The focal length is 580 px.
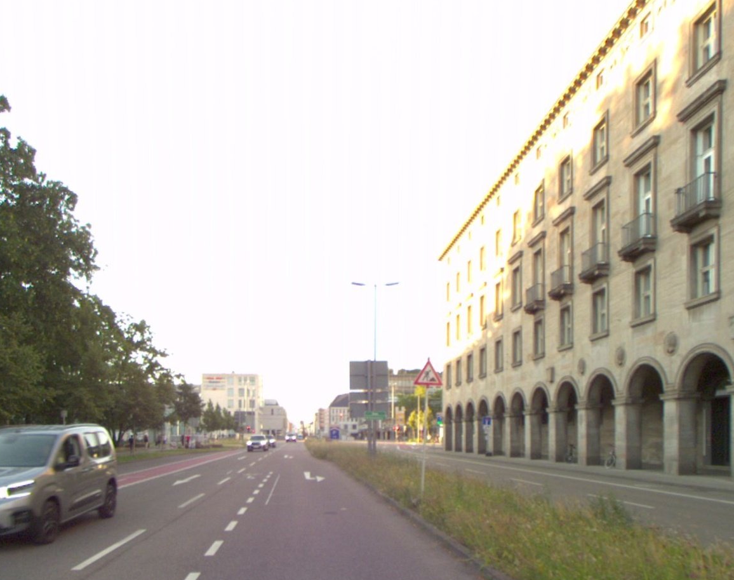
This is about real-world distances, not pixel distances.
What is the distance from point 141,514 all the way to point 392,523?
18.3 ft

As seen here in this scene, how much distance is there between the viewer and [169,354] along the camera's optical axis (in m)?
60.3

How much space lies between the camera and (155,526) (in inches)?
384

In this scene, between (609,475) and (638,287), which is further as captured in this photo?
(638,287)

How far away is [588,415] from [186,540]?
1038 inches

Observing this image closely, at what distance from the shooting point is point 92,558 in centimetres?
710

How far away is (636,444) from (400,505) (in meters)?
19.5

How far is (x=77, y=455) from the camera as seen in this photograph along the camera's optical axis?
9.13 m

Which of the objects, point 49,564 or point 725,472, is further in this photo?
point 725,472

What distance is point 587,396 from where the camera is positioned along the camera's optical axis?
30.9 metres

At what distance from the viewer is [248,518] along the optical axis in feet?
35.2

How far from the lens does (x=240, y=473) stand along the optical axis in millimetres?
23259

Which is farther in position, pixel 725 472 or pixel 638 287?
pixel 638 287

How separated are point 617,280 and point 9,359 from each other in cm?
2717

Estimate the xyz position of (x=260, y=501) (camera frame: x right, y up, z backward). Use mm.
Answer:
(-2674, -5167, -13459)

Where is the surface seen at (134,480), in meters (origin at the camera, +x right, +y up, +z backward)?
(-8.91, -7.04, -20.16)

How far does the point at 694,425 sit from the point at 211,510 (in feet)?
64.6

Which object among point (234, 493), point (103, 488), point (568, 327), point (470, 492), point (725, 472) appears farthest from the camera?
point (568, 327)

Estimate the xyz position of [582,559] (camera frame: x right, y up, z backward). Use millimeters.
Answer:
(2426, -3026, -6379)

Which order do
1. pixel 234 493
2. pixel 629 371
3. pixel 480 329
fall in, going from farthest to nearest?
pixel 480 329
pixel 629 371
pixel 234 493

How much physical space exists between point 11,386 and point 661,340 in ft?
88.0

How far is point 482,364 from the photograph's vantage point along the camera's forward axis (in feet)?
160

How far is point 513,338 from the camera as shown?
4198 centimetres
